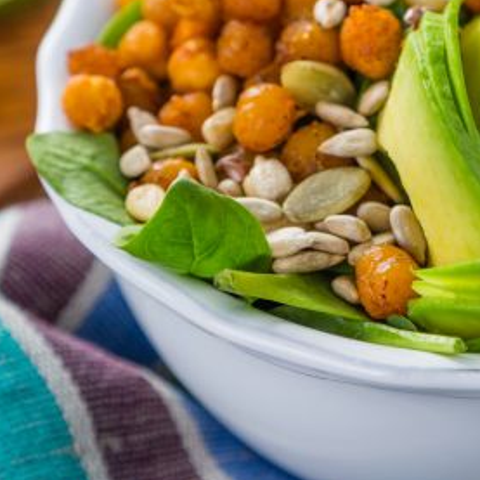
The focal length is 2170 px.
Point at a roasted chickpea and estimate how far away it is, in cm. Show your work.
Pixel: (385, 281)
Edge pixels: (382, 319), (387, 245)
Size in the image = √((387 − 382)² + (319 − 245)²) = 74 px
Physical size ≈ 1.1 cm
Distance from the camera = focal length × physical size ÷ size in the image = 2170 × 1.1 ÷ 74 = 32.3 cm
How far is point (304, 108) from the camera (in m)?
0.346
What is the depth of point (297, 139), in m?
0.342
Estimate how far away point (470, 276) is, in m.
0.314
